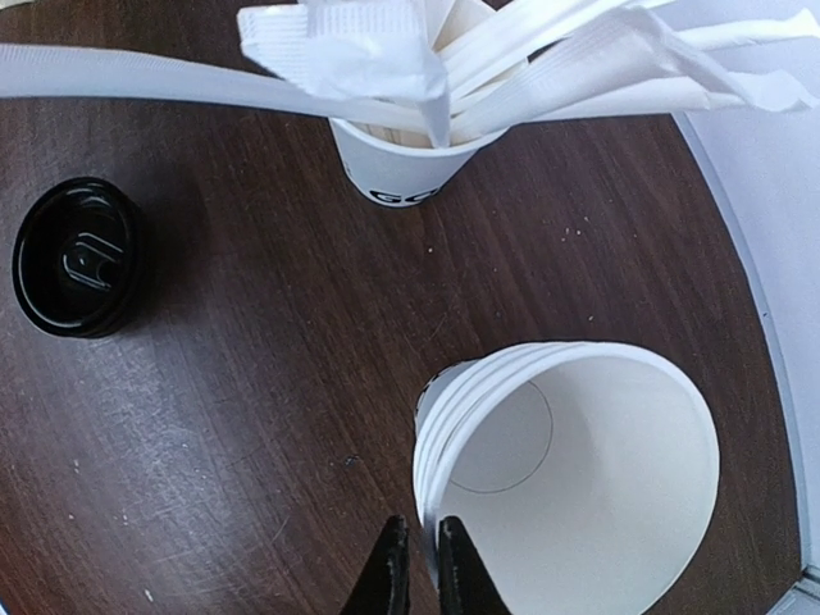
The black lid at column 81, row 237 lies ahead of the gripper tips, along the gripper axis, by 135 mm.
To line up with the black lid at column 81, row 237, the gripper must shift left.
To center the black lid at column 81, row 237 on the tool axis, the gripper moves 197 mm left and 43 mm up.
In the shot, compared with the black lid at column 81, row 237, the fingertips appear lower.
